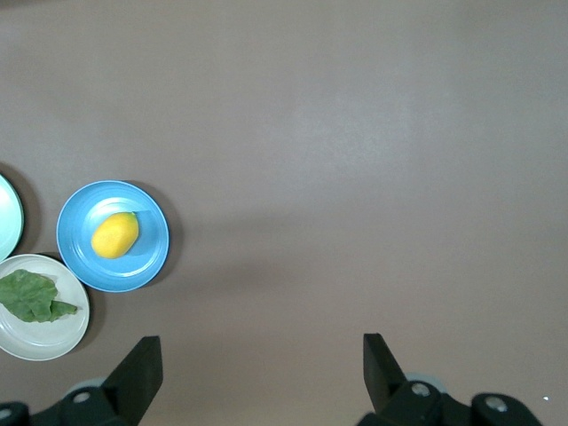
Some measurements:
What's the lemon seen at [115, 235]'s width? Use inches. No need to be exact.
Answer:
2 inches.
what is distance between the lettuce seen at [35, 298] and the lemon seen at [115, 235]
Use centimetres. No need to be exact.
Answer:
21 centimetres.
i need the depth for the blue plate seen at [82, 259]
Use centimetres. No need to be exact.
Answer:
60 centimetres.
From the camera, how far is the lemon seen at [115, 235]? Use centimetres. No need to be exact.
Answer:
54 centimetres.
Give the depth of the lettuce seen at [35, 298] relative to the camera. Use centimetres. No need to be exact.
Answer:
60 centimetres.
